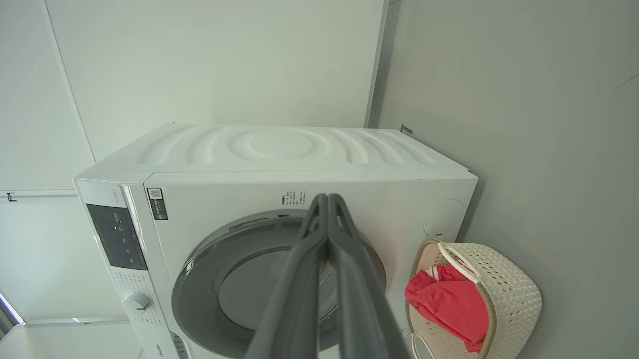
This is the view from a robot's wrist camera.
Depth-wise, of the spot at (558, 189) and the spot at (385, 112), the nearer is the spot at (558, 189).
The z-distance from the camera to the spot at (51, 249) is 1075 millimeters.
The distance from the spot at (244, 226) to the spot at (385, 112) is 828 millimeters.
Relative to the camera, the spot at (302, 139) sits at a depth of 712 millimeters.
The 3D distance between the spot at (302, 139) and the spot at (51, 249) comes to 1319 millimeters.
